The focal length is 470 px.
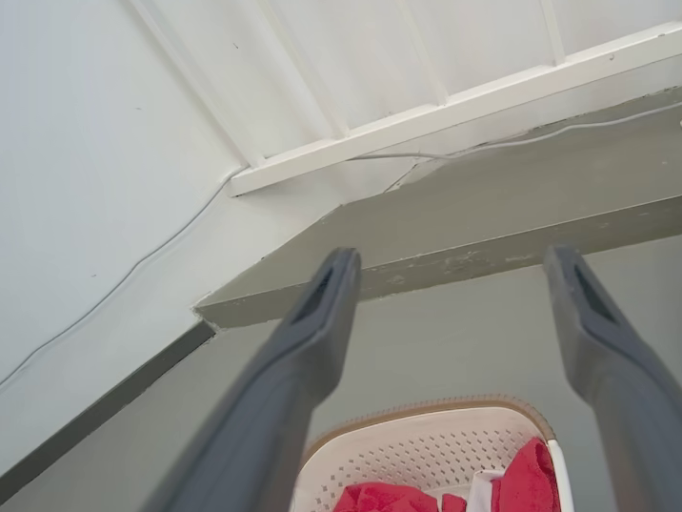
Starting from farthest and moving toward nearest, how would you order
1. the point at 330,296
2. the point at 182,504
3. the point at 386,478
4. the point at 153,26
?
the point at 153,26 → the point at 386,478 → the point at 330,296 → the point at 182,504

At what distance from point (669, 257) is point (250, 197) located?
0.772 meters

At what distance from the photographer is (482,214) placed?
2.540ft

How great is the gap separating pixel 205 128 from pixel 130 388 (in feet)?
1.783

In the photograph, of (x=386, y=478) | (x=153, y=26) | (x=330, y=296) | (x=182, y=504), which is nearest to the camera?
(x=182, y=504)

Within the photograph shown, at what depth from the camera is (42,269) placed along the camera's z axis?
908 millimetres

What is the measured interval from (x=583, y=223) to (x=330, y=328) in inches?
26.01

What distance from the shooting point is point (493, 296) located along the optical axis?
0.715 meters

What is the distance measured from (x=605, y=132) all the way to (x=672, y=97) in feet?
0.454

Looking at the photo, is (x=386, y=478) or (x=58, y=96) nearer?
(x=386, y=478)

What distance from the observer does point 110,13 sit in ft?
2.626

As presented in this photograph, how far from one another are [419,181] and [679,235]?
1.694ft

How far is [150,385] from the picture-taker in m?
1.055

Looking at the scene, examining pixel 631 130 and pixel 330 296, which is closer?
pixel 330 296

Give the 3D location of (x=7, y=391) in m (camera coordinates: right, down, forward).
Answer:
(-0.585, 0.239, 0.963)

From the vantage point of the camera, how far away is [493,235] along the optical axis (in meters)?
0.717

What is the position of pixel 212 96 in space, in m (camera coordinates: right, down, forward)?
(-0.223, -0.285, 0.874)

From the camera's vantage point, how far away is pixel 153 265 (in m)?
0.979

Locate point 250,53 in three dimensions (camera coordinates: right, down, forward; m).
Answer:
(-0.167, -0.379, 0.899)

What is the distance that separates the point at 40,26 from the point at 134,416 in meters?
0.697

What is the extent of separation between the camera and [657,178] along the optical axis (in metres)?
0.608

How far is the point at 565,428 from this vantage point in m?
0.506

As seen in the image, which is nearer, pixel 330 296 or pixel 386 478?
pixel 330 296
